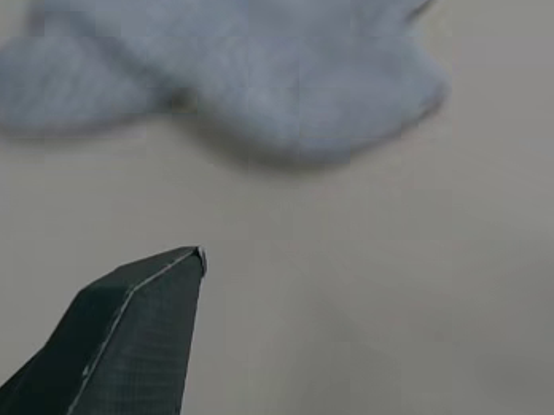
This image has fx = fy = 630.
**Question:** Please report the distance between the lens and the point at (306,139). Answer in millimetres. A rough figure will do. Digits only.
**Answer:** 182

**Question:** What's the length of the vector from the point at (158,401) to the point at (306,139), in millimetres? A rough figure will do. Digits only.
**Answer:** 115

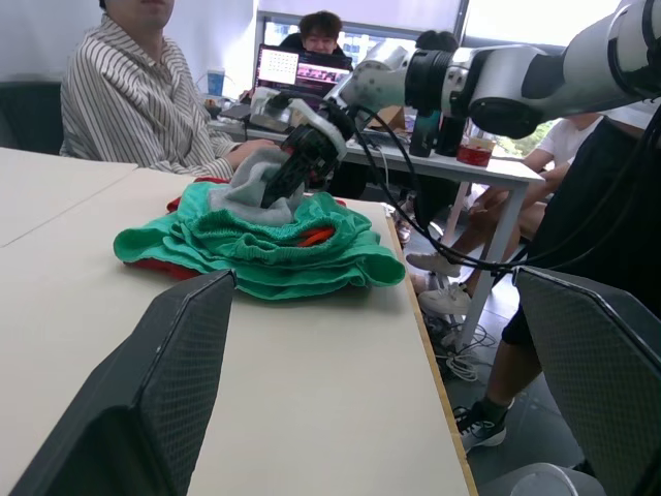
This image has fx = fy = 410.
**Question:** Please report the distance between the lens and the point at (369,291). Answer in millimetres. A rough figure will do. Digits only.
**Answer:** 397

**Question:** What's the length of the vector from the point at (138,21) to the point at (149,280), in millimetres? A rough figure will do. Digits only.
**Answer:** 745

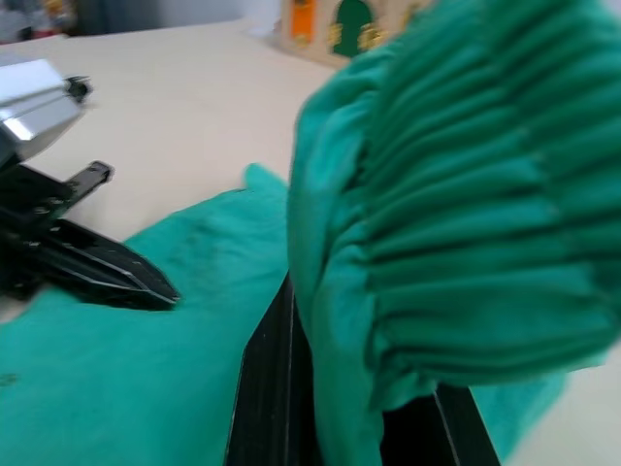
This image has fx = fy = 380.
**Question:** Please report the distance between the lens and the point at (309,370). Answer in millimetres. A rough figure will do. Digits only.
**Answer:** 64

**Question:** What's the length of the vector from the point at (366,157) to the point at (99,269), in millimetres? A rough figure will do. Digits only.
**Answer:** 175

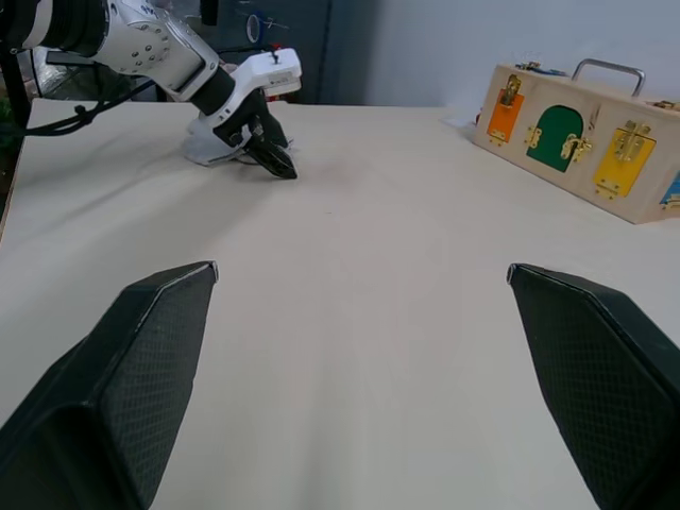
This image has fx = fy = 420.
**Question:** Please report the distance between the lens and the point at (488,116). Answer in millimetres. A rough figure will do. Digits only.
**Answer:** 667

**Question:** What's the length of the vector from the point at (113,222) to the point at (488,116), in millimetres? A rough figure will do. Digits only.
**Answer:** 563

